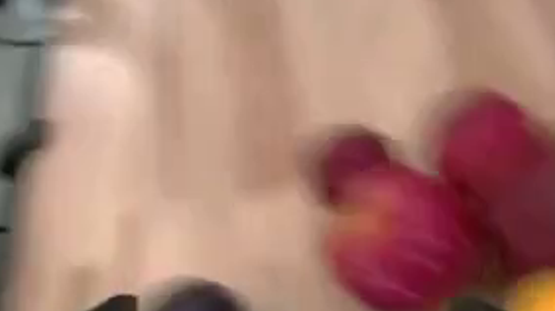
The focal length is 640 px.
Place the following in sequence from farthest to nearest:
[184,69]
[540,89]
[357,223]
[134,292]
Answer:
[184,69] > [134,292] > [540,89] > [357,223]

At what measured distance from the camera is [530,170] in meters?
0.235

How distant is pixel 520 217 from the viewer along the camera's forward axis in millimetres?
225

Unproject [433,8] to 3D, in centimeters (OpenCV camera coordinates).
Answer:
(9.2, -8.6, 39.5)

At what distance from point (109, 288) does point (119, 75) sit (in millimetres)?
201

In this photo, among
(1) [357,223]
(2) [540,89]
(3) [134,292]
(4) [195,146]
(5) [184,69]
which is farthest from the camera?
(5) [184,69]

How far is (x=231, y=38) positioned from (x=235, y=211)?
0.157 metres

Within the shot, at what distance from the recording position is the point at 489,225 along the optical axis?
0.783 feet

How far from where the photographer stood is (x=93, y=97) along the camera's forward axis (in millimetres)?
511

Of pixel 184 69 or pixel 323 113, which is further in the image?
pixel 184 69

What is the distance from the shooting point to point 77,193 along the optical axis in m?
0.446

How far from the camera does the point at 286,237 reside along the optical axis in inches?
13.41

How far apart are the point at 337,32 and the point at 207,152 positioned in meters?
0.114

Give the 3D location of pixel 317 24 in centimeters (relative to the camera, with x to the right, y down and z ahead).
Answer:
(2.6, -8.6, 43.7)

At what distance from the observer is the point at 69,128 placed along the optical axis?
19.70 inches

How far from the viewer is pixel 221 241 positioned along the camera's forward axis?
0.359 metres

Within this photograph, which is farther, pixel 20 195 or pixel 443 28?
pixel 20 195

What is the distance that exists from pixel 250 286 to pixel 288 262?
0.91 inches

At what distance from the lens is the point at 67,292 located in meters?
0.389

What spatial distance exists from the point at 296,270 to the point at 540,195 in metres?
0.135

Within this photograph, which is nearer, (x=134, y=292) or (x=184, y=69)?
(x=134, y=292)

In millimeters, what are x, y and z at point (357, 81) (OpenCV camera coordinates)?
(46, -43, 387)

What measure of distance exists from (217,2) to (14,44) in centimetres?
26.7
